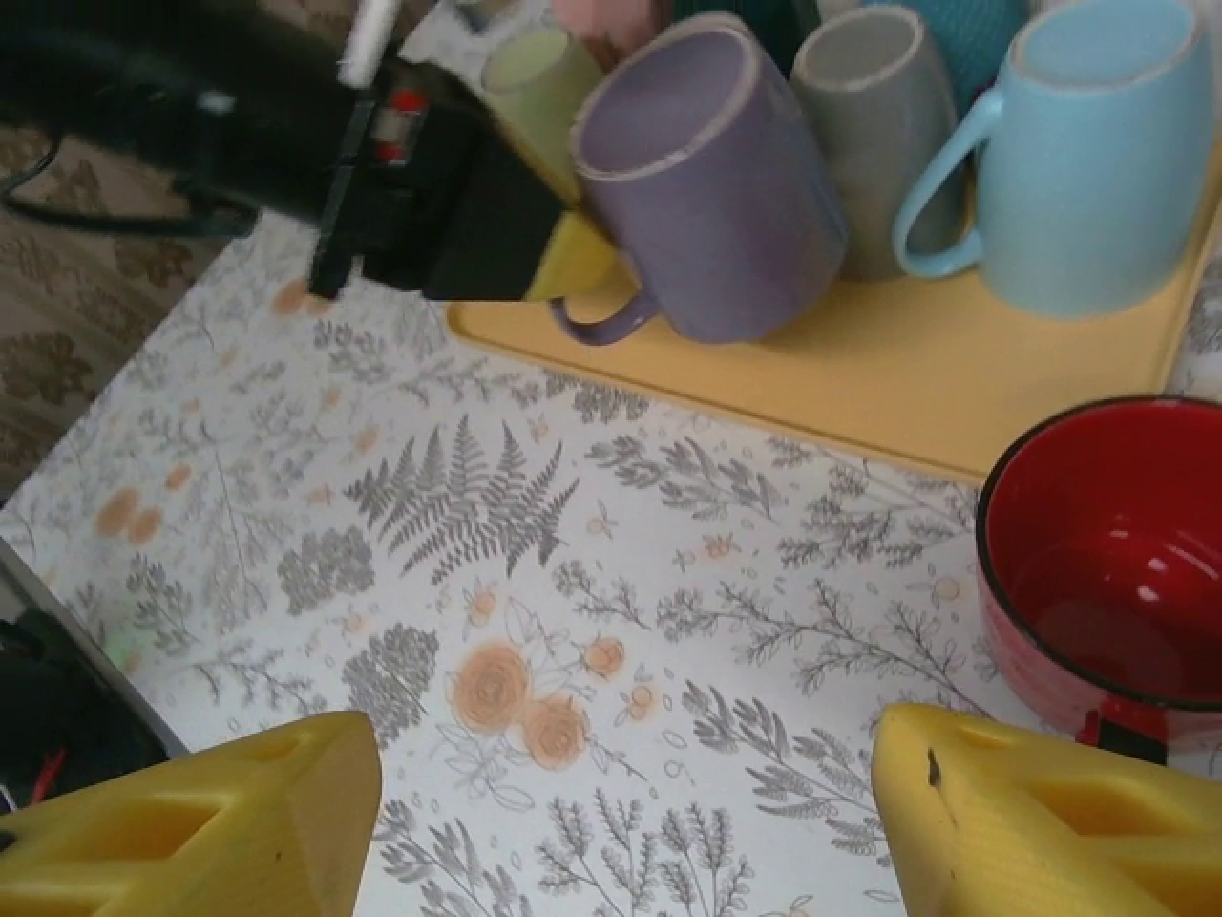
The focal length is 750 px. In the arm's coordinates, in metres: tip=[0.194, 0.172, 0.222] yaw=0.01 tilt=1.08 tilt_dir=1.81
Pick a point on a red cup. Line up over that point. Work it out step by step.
Red cup: pixel (1108, 554)
Going straight down, the gripper lands at: (855, 873)
Gap right in the picture ≈ 0.107 m
Gap up in the picture ≈ 0.093 m
Picture right, in the arm's axes = (cos(yaw), sin(yaw)) = (cos(0.01), sin(0.01)) = (1.000, 0.010)
Picture up, in the arm's axes = (-sin(yaw), cos(yaw)) = (-0.010, 1.000)
Move = gap right * picture right + gap up * picture up = 0.107 * (1.000, 0.010) + 0.093 * (-0.010, 1.000) = (0.106, 0.094) m
Goal = tip + move = (0.194, 0.172) + (0.106, 0.094) = (0.300, 0.266) m
Distance to move = sqrt(0.106^2 + 0.094^2) = 0.142 m
Lined up before the move (within 0.02 m)? 0.142 >= 0.02, so no
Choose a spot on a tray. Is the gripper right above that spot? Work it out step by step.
Tray: pixel (898, 383)
Going straight down, the gripper lands at: (855, 873)
Gap right in the picture ≈ 0.056 m
Gap up in the picture ≈ 0.192 m
Picture right, in the arm's axes = (cos(yaw), sin(yaw)) = (cos(0.01), sin(0.01)) = (1.000, 0.010)
Picture up, in the arm's axes = (-sin(yaw), cos(yaw)) = (-0.010, 1.000)
Move = gap right * picture right + gap up * picture up = 0.056 * (1.000, 0.010) + 0.192 * (-0.010, 1.000) = (0.054, 0.193) m
Goal = tip + move = (0.194, 0.172) + (0.054, 0.193) = (0.248, 0.365) m
Distance to move = sqrt(0.054^2 + 0.193^2) = 0.200 m
Lined up (within 0.02 m)? 0.200 >= 0.02, so no
